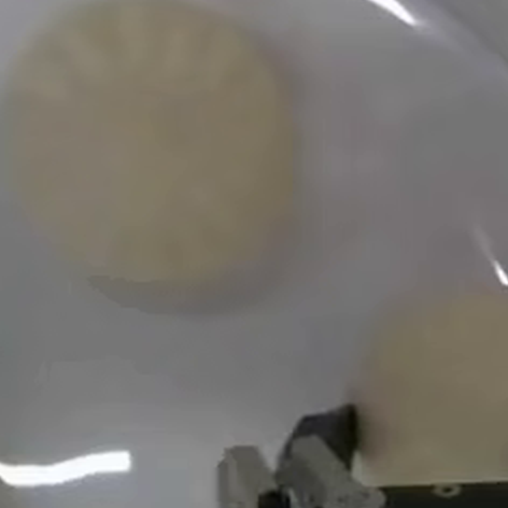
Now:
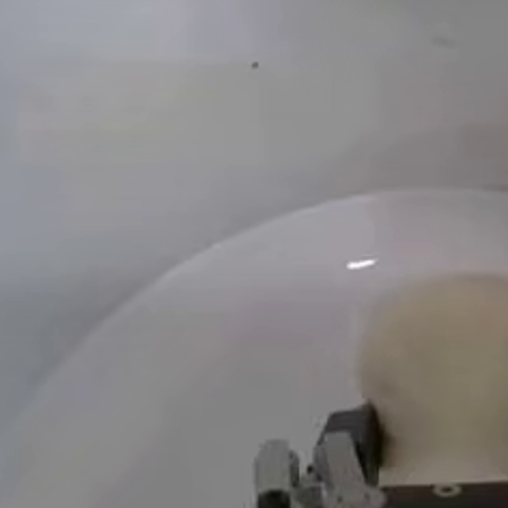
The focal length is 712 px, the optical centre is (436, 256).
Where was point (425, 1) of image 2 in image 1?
out of view
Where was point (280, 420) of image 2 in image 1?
out of view
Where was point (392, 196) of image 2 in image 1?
out of view
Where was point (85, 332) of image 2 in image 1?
out of view
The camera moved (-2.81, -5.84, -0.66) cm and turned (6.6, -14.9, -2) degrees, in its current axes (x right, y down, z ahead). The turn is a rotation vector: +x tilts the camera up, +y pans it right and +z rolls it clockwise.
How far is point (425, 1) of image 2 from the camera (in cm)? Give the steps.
In image 1: out of view, so can't triangulate
Depth by eye ~ 27.1 cm
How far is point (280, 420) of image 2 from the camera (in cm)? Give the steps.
In image 1: out of view, so can't triangulate
Depth by eye ~ 23.2 cm
